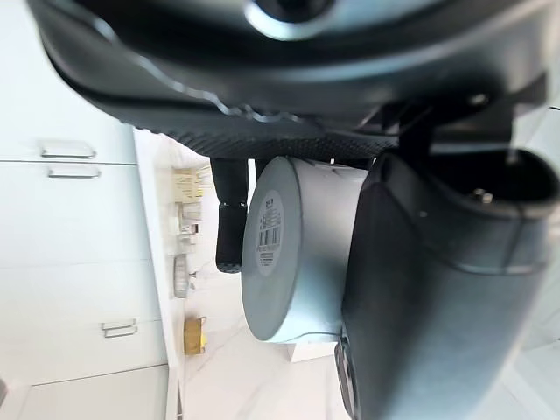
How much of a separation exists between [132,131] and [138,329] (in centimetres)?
95.4

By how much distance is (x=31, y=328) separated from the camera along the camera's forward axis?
1.05 meters

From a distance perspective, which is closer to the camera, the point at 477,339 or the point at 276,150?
the point at 477,339

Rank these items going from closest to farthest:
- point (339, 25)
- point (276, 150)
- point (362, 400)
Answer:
point (339, 25)
point (362, 400)
point (276, 150)

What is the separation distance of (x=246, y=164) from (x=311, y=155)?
0.05 metres

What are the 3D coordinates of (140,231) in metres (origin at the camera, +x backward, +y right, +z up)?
(-0.952, -0.550, -0.029)

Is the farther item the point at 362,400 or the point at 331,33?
the point at 362,400

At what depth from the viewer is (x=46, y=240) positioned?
0.87m

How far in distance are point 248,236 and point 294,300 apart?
0.149 ft

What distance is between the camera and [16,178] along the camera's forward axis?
73.9cm

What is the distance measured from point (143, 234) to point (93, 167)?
10.89 inches

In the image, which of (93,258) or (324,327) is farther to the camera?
(93,258)

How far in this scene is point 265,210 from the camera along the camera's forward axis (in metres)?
0.10

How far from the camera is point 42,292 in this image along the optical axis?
974mm

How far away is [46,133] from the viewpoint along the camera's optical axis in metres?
0.70

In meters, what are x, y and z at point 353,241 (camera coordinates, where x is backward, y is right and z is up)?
(-0.067, 0.016, -0.005)

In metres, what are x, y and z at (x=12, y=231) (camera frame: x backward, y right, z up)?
(-0.816, -0.885, -0.025)

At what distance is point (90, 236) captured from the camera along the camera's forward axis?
90.7 centimetres

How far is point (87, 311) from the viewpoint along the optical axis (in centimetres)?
109.5

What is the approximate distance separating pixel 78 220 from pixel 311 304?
1.06 m

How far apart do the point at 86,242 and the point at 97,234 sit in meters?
0.05

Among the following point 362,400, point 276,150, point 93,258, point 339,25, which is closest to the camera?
point 339,25

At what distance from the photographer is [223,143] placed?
0.08 metres
